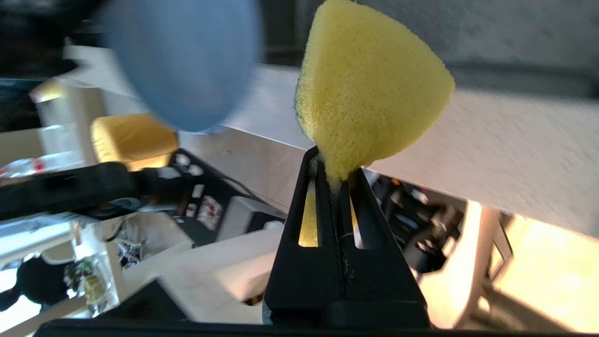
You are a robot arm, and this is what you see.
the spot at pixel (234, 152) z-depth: 186.3 cm
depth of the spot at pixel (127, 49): 32.1 cm
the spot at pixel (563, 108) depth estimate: 22.9 cm
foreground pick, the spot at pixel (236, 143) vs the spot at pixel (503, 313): the spot at pixel (503, 313)
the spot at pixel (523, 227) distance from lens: 102.3 cm
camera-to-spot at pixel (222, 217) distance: 55.8 cm
